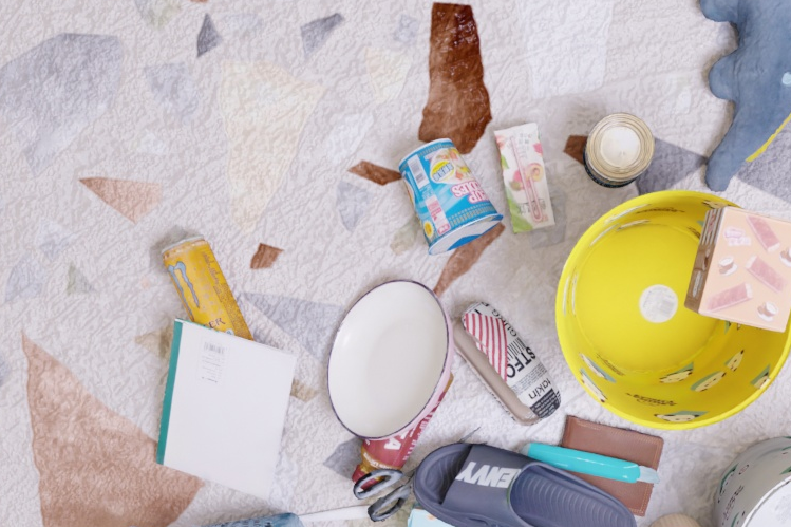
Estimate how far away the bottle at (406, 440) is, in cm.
117.2
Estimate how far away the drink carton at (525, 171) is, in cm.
113.7
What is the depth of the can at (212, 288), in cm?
116.6
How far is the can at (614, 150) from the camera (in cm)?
109.6
